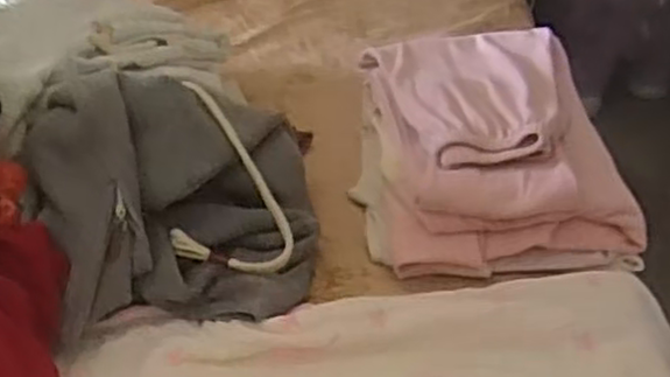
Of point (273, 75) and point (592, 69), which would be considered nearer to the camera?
point (273, 75)

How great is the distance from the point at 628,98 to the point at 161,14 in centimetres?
111.7

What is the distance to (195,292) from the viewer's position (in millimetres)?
730

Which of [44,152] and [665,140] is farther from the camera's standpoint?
[665,140]

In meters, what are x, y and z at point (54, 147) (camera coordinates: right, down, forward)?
(-0.245, -0.036, 0.733)

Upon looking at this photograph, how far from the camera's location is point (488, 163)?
2.540ft

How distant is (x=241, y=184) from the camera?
78.7 cm

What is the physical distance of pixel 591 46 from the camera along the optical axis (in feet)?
5.548

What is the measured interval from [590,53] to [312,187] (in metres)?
1.003

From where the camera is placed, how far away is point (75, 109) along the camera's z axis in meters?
0.726

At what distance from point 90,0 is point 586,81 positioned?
1.116m

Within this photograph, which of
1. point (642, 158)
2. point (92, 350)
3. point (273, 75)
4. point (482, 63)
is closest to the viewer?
point (92, 350)

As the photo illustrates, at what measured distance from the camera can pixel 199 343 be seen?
694 millimetres

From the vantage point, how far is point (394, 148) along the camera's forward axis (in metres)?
0.862

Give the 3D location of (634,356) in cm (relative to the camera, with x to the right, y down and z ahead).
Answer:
(22.4, 12.6, 65.7)

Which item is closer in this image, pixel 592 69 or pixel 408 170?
pixel 408 170

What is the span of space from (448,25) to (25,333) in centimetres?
75.3

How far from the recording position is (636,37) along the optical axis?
5.394 feet

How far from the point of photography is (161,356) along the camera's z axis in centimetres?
68.7

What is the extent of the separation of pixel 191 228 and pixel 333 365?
201mm

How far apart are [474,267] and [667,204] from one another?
77.3 centimetres

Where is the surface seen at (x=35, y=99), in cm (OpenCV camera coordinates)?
(-28.3, -8.4, 79.2)

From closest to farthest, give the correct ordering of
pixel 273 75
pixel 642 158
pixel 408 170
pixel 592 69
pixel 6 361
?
pixel 6 361 < pixel 408 170 < pixel 273 75 < pixel 642 158 < pixel 592 69
